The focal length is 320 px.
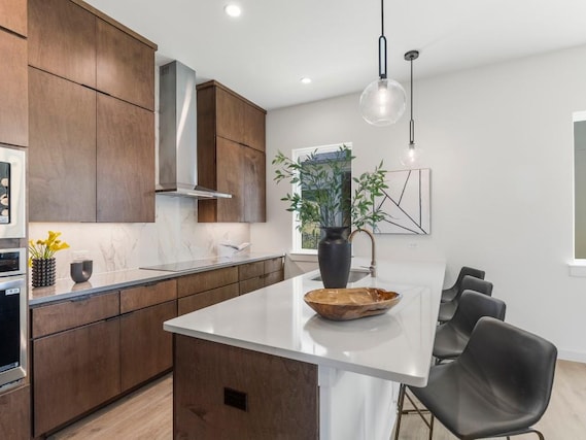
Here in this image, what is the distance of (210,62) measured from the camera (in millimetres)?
3224

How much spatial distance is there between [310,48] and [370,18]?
2.09 feet

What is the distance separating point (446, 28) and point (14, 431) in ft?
12.8

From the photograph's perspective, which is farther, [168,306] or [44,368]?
[168,306]

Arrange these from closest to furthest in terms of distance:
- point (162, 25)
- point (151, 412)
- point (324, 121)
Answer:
point (151, 412)
point (162, 25)
point (324, 121)

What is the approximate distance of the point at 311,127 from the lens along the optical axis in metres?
4.31

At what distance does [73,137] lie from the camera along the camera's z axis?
2291 mm

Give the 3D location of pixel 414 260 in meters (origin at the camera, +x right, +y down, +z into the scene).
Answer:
(1.40, 0.46, 3.61)

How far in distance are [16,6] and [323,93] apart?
9.92 ft

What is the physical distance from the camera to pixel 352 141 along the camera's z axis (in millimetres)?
4038

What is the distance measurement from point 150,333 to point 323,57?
115 inches

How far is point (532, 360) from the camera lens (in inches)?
48.9

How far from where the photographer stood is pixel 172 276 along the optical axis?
2.70 m

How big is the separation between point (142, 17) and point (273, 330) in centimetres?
264

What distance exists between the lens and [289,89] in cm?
386

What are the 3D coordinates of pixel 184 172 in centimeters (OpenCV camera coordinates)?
(-113, -49, 332)

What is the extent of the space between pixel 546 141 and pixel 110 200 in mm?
4007

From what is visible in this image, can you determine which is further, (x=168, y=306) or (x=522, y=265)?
(x=522, y=265)

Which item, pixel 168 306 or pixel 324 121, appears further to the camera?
pixel 324 121

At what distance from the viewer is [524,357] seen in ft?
4.20

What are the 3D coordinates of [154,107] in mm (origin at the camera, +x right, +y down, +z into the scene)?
(-1391, -1133, 3207)

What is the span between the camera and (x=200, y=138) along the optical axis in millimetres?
3773

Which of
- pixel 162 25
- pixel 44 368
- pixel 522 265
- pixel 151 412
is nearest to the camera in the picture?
pixel 44 368
